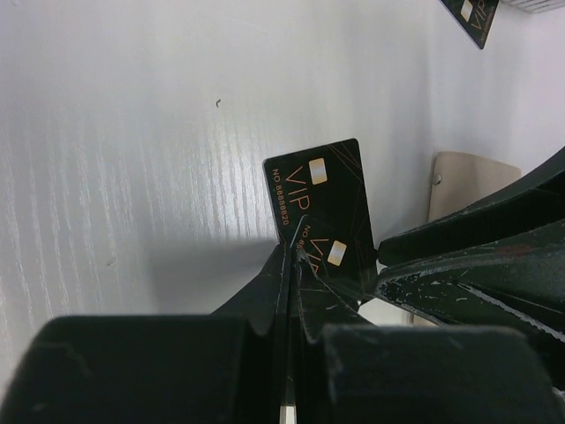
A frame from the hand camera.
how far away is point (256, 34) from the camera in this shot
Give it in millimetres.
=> around 136 millimetres
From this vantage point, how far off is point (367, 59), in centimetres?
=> around 16.7 centimetres
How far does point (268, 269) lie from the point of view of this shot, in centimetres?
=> around 11.3 centimetres
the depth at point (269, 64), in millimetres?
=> around 140 millimetres
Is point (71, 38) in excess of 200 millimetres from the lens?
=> nope
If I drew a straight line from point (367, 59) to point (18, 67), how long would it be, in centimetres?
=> around 13.9 centimetres
